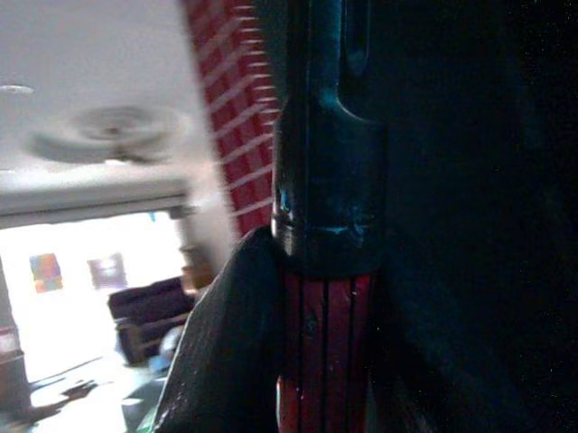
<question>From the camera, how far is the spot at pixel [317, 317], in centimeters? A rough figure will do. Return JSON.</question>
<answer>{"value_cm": 7}</answer>
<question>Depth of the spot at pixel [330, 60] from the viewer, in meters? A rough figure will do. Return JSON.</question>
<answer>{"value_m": 0.06}</answer>
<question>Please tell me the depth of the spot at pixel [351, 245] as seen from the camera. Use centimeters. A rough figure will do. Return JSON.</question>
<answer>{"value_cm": 7}</answer>
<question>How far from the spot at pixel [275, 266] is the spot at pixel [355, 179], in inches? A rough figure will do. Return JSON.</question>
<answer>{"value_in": 1}</answer>
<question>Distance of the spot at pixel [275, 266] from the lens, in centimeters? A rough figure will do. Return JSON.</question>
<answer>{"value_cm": 7}</answer>
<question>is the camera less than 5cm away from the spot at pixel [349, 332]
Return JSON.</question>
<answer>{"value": false}</answer>
